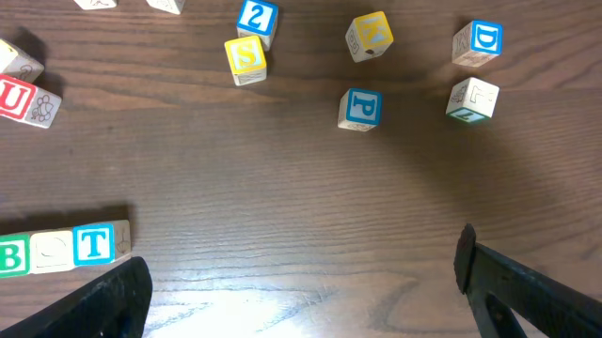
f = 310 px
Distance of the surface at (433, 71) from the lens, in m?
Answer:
around 0.307 meters
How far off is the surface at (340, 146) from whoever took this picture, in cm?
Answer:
around 29.1 centimeters
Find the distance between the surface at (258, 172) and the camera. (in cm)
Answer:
around 28.1 centimeters
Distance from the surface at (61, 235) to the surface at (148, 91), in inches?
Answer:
around 5.4 inches
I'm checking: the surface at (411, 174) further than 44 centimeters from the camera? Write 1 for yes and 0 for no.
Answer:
0
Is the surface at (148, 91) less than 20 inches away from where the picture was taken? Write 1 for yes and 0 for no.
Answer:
1
